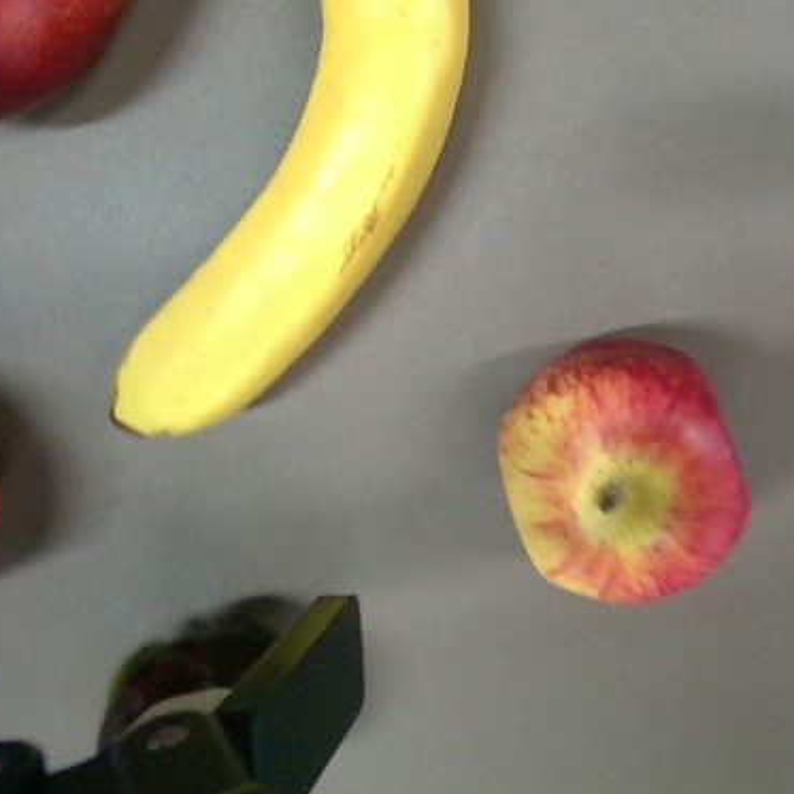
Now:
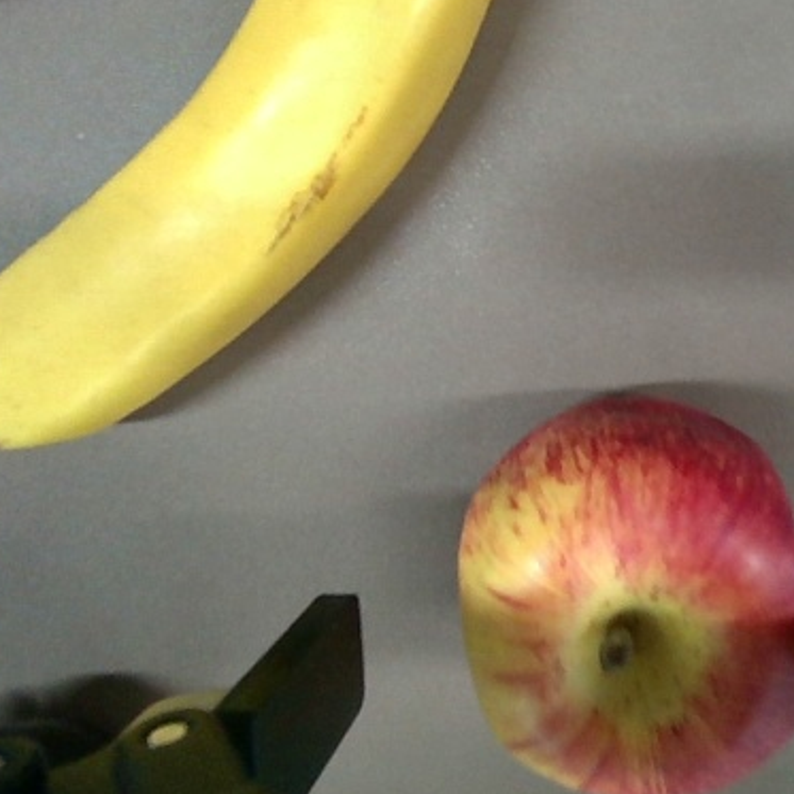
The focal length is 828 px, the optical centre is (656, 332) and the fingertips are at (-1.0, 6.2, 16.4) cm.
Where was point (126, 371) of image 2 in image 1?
[253, 367]
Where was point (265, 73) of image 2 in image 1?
[321, 152]
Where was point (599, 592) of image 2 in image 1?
[593, 463]
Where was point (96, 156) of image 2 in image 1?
[197, 223]
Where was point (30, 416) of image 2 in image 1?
[191, 409]
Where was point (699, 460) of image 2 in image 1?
[647, 371]
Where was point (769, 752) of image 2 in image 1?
[722, 556]
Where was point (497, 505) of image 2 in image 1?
[519, 419]
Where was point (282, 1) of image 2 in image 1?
[325, 102]
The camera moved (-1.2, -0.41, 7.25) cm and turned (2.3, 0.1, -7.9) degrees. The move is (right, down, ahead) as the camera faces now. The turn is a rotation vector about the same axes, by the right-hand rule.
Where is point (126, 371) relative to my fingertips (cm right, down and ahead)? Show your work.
Same point in image 1: (253, 367)
Lens distortion: small
Without the rotation = (253, 367) rotated by (-2.3, -0.1, 7.9) degrees = (247, 344)
Disparity in x = 247 − 126 = 121 px
Pixels from centre = 247 − 656 = -409 px
Depth = (focal length × move right − pixels from centre × move ahead) ÷ disparity = (828 × (-1.2) − (-409) × 7.25) ÷ 121 = (-993.6 − (-2965.25)) ÷ 121 = 1971.65 ÷ 121 = 16.3 cm
Right of the camera = (x − centre x) × depth ÷ focal length = (126 − 656) × 16.3 ÷ 828 = -10.4 cm
Down from the camera = (y − centre y) × depth ÷ focal length = (371 − 332) × 16.3 ÷ 828 = 0.8 cm
From the fingertips = (right, down, depth) − fingertips = (-10.4, 0.8, 16.3) − (-1.0, 6.2, 16.4) = (-9.4, -5.4, -0.1) cm
Between the fingers? no
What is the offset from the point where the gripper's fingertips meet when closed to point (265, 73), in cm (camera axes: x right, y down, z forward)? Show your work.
Same point in image 1: (321, 152)
Lens distortion: small
Without the rotation = (321, 152) rotated by (-2.3, -0.1, 7.9) degrees = (348, 142)
Disparity in x = 348 − 265 = 83 px
Pixels from centre = 348 − 656 = -308 px
Depth = (focal length × move right − pixels from centre × move ahead) ÷ disparity = (828 × (-1.2) − (-308) × 7.25) ÷ 83 = (-993.6 − (-2233)) ÷ 83 = 1239.4 ÷ 83 = 14.9 cm
Right of the camera = (x − centre x) × depth ÷ focal length = (265 − 656) × 14.9 ÷ 828 = -7.0 cm
Down from the camera = (y − centre y) × depth ÷ focal length = (73 − 332) × 14.9 ÷ 828 = -4.7 cm
From the fingertips = (right, down, depth) − fingertips = (-7.0, -4.7, 14.9) − (-1.0, 6.2, 16.4) = (-6.0, -10.9, -1.5) cm
Between the fingers? no
